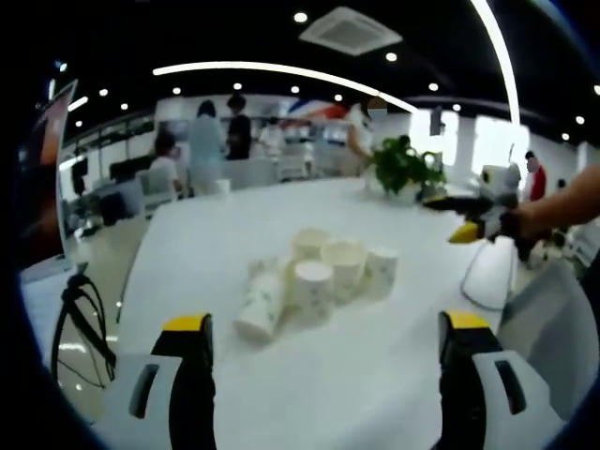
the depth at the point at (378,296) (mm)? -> It's about 289 millimeters away.
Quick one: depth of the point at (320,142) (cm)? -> Roughly 498.2 centimeters.
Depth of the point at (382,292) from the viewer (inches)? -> Looks like 11.7 inches.
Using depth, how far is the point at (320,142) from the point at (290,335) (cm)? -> Close to 536.6 centimeters.
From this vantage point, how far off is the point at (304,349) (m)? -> Around 0.201 meters.
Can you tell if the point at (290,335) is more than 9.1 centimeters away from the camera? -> Yes
